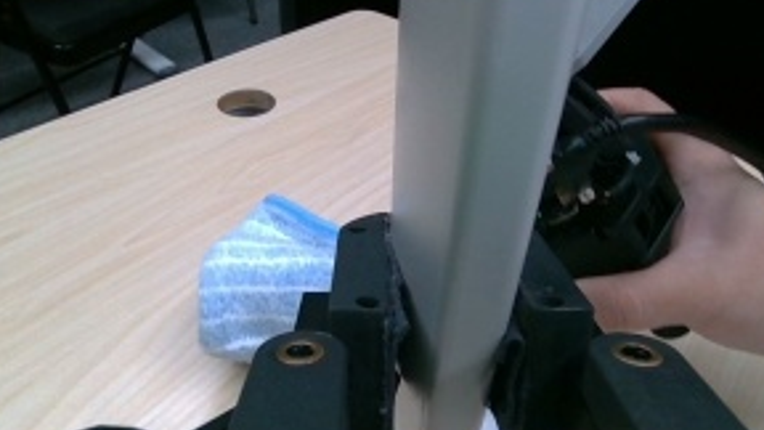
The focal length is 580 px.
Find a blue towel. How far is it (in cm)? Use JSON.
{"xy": [269, 264], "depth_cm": 26.5}
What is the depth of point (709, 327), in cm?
20.9
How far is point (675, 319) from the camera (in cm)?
20.8
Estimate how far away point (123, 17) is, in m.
1.16
